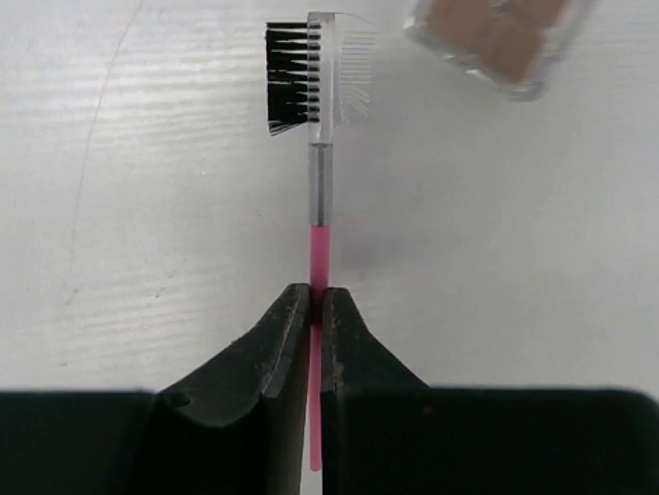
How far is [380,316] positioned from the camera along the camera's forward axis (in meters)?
0.212

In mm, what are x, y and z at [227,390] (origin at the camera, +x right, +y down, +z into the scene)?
(-14, 20, 79)

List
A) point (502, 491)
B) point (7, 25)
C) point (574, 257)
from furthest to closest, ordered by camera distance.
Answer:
point (574, 257) → point (7, 25) → point (502, 491)

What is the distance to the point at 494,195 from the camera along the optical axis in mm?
205

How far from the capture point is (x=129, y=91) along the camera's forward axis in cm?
18.7

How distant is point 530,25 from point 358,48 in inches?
2.33

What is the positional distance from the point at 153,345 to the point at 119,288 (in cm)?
2.5

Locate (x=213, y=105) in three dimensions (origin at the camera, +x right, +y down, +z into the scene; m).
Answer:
(-0.040, -0.049, 0.190)

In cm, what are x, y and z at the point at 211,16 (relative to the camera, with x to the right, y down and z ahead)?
(-4.0, -7.8, 18.3)

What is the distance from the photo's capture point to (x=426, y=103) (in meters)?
0.195

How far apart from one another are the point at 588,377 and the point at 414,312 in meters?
0.081

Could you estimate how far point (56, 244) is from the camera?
19.7 centimetres

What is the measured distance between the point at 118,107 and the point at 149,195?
0.032 metres

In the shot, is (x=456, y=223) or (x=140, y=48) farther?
(x=456, y=223)

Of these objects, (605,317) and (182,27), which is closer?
(182,27)

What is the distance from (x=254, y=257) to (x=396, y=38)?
93mm

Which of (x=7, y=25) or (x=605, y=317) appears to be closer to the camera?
(x=7, y=25)

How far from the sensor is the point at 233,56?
0.612 feet

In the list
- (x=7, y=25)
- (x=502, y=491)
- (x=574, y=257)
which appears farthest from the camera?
(x=574, y=257)

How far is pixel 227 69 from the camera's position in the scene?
187mm

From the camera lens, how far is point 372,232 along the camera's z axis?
0.671ft

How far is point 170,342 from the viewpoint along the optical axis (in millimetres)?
208

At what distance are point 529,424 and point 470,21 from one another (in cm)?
17.5
